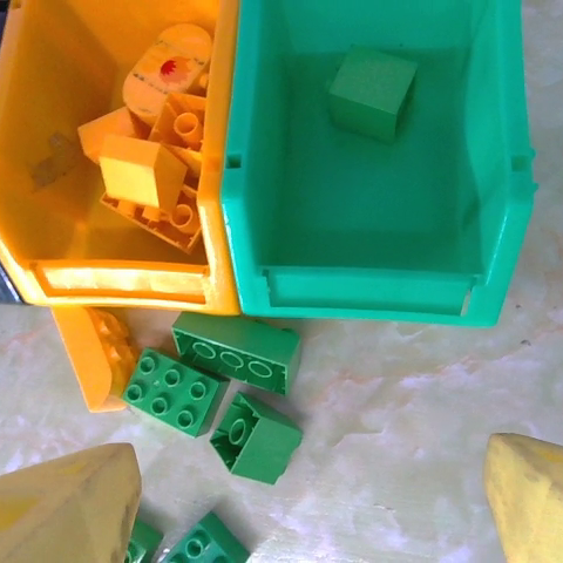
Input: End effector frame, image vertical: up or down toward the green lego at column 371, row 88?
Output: Up.
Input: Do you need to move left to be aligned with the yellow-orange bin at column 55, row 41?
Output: Yes.
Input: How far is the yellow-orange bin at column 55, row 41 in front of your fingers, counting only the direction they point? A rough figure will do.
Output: Around 21cm.
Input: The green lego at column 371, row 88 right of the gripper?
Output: Yes.
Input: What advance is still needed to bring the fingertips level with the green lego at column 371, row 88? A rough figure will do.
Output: Around 19cm.
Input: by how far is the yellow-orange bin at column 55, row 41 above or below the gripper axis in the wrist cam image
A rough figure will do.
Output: Up: 9cm.
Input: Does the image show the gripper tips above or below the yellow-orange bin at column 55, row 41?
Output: Below.
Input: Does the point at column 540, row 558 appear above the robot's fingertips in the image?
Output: No.
